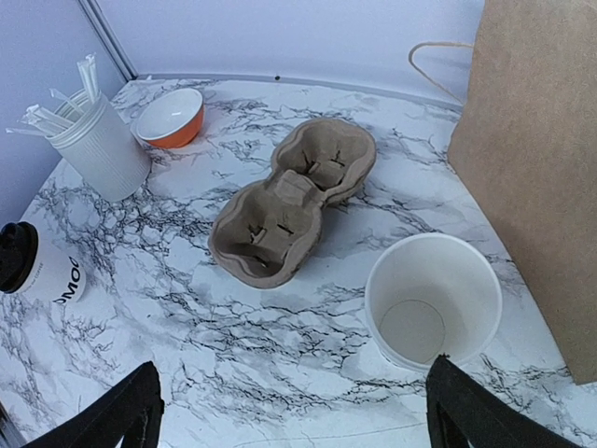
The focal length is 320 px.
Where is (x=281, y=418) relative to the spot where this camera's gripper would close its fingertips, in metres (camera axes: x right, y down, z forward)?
(-0.010, 0.134, 0.171)

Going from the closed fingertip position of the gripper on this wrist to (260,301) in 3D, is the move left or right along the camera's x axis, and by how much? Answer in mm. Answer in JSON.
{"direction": "left", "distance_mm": 33}

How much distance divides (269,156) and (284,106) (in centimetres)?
10.7

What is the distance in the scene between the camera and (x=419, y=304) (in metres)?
0.277

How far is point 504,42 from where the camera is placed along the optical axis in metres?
0.197

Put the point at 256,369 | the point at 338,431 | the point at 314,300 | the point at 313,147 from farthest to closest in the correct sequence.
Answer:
the point at 313,147 > the point at 314,300 > the point at 256,369 > the point at 338,431

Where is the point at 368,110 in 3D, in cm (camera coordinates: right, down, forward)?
(11.6, -16.4, 45.1)

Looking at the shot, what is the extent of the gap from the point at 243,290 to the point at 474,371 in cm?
25.3

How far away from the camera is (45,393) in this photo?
1.017 feet

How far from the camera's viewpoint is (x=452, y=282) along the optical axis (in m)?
0.226

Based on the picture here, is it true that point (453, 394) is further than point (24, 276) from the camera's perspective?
No

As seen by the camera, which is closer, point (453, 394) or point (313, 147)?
point (453, 394)

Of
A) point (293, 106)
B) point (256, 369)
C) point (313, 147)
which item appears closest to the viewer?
point (256, 369)

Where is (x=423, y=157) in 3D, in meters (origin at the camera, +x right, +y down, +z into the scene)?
(0.171, -0.082, 0.388)

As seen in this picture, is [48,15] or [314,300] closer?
[314,300]

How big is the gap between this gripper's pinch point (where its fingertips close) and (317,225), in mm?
215

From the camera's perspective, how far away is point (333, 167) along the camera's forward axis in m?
0.386

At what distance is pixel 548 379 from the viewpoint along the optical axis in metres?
0.221

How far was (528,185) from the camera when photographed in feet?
0.775

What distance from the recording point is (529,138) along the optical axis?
0.708ft

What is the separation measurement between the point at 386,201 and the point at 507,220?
0.142m

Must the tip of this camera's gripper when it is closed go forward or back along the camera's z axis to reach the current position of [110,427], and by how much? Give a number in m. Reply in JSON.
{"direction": "back", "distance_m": 0.033}

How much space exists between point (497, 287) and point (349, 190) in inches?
7.25

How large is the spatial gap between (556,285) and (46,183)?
2.781 ft

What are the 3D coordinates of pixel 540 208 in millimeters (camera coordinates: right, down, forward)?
(224, -11, 229)

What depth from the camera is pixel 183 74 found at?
0.656 meters

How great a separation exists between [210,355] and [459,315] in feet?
0.798
